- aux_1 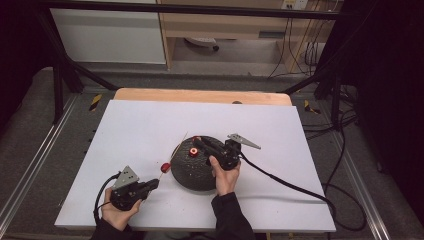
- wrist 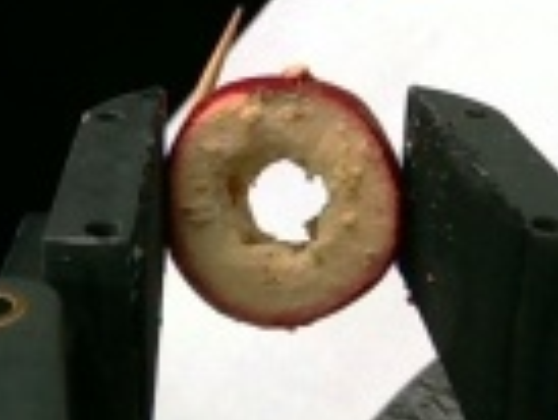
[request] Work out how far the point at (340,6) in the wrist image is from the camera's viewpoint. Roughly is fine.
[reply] 21 inches
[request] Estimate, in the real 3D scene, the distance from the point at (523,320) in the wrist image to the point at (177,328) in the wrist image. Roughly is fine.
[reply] 12 inches
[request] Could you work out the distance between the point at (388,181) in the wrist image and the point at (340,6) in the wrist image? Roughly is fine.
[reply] 17 inches
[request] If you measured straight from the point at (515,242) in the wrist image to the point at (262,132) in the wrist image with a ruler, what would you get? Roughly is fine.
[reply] 1 inch
